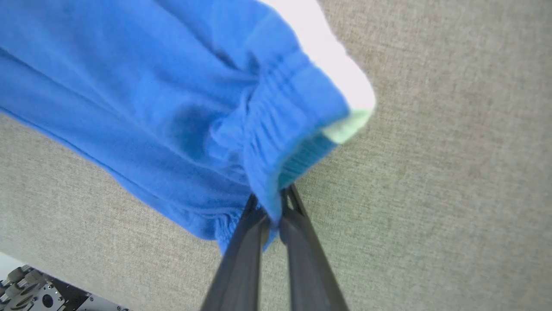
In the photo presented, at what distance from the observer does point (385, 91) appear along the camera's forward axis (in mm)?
112

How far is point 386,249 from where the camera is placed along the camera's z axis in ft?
0.390

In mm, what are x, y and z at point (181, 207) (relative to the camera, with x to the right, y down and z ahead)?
(-52, 30, 120)

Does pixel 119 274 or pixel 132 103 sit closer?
pixel 132 103

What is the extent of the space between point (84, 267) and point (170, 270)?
7.1cm

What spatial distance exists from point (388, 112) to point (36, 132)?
217 mm

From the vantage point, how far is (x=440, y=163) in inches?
4.42

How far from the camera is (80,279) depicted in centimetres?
15.1

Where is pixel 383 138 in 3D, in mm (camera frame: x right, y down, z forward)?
(58, -8, 114)

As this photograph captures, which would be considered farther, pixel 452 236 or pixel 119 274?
pixel 119 274

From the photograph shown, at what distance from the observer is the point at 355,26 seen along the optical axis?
11.3 cm

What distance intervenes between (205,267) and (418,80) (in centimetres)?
16.4

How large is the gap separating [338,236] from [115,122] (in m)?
0.144

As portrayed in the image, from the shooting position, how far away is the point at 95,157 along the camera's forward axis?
0.122 metres

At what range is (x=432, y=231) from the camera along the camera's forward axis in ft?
0.379

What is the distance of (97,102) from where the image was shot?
4.67 inches

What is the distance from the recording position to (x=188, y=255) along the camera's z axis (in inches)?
5.26

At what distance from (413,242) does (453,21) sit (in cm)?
12.4

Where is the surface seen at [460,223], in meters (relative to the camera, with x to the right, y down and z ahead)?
(0.103, 0.038, 0.114)

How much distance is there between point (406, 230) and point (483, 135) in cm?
6.6

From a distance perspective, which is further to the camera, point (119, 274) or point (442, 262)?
point (119, 274)
